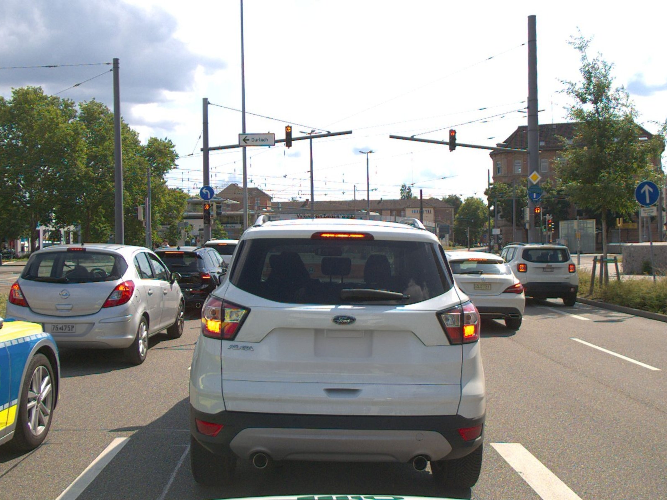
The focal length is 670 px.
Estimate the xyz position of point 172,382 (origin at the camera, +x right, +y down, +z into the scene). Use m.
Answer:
(-1.81, 1.42, 7.53)

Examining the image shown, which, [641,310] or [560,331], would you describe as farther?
[641,310]

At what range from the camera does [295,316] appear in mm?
3581

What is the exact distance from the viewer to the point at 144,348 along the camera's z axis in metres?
8.58

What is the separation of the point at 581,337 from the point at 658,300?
511 cm

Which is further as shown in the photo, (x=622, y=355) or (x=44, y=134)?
(x=44, y=134)

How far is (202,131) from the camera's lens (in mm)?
27686

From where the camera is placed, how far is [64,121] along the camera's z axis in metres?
76.3

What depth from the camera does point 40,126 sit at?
7608cm

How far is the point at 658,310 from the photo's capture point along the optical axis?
51.2 ft

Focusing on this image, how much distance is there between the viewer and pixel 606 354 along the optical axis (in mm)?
9983

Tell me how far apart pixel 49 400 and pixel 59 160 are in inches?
3025

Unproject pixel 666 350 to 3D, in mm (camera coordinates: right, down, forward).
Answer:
(5069, 1462, 10407)

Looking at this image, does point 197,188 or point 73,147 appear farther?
point 73,147

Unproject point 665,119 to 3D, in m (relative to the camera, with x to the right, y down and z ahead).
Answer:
(9.41, -3.52, 19.31)

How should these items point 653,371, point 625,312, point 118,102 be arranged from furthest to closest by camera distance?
1. point 118,102
2. point 625,312
3. point 653,371

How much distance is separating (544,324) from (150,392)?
9.22m

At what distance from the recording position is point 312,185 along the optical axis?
3011 inches

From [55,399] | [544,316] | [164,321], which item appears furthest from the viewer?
[544,316]

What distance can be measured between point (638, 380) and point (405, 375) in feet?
18.4

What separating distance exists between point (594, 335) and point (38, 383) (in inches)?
390

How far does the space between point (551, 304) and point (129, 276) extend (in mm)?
13644

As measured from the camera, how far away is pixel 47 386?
504 centimetres
